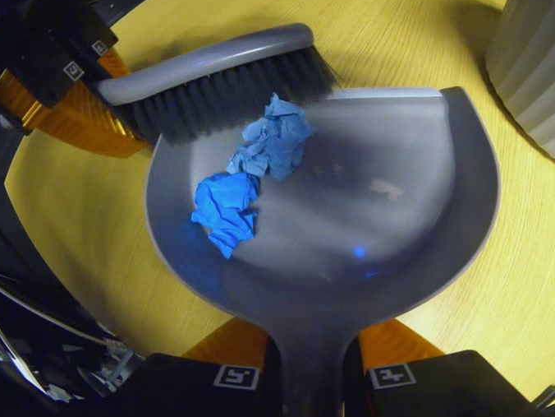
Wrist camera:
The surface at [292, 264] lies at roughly 0.15 meters from the camera.
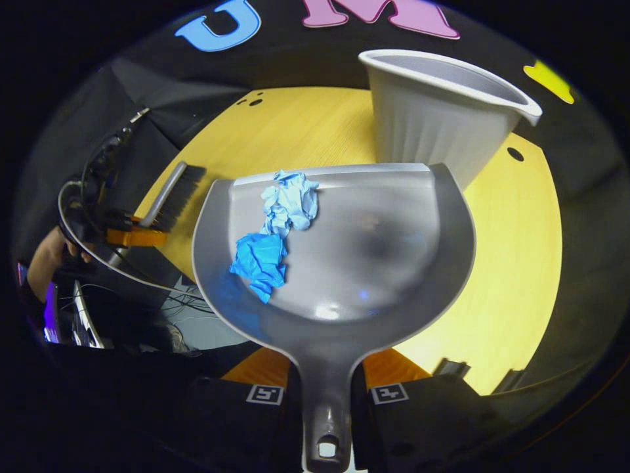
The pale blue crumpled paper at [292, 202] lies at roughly 0.15 meters from the camera.
